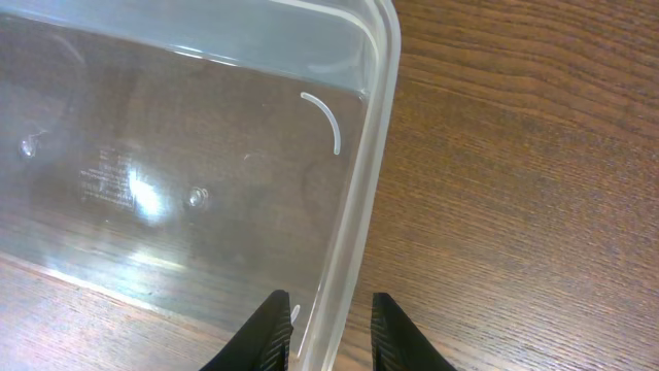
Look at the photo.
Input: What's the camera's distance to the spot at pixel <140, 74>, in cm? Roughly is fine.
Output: The camera is 20 cm from the spot at pixel <140, 74>.
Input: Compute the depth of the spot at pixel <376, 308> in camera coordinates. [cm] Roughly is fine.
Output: 9 cm or so.
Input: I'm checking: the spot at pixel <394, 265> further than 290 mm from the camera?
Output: No.
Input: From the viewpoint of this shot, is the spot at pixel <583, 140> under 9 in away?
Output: Yes.
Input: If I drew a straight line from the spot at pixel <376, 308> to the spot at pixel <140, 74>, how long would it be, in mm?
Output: roughly 196 mm
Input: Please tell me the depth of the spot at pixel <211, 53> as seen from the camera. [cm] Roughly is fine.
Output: About 19 cm.
